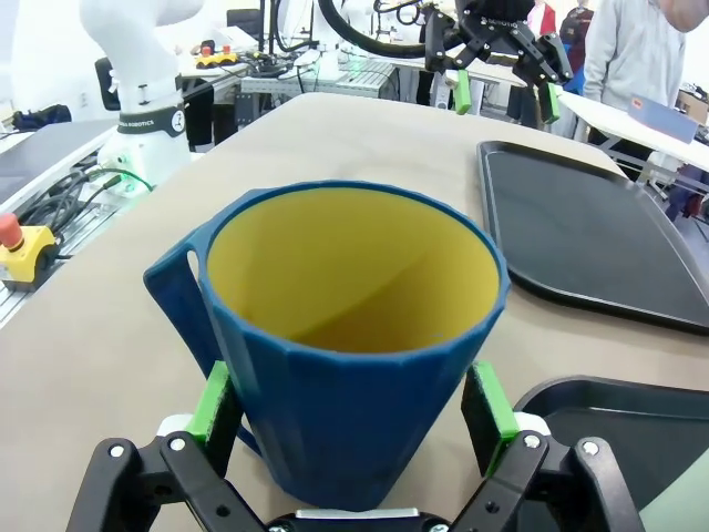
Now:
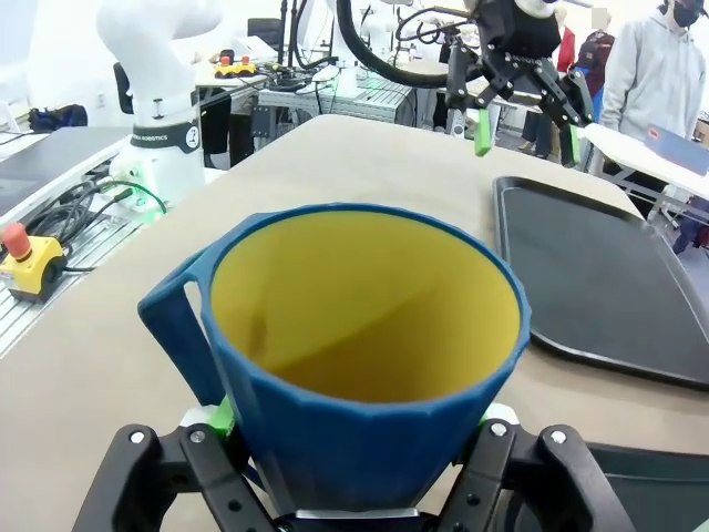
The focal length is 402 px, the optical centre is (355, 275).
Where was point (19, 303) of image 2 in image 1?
[13, 293]
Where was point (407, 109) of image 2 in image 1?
[389, 89]
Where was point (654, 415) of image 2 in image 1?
[651, 356]
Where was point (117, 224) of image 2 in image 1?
[108, 211]
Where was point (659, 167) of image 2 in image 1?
[644, 135]
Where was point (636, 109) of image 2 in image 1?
[618, 79]
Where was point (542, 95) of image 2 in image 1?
[518, 55]
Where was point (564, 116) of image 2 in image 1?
[541, 75]
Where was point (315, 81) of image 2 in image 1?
[296, 66]
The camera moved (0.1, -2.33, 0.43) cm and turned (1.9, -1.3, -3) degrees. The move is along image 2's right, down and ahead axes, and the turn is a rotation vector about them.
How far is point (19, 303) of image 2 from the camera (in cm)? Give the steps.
In image 1: (13, 293)
Lens distortion: too large to triangulate
Depth ≈ 42.7 cm
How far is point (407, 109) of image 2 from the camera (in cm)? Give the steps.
In image 1: (389, 89)
Lens distortion: too large to triangulate
Depth ≈ 191.0 cm
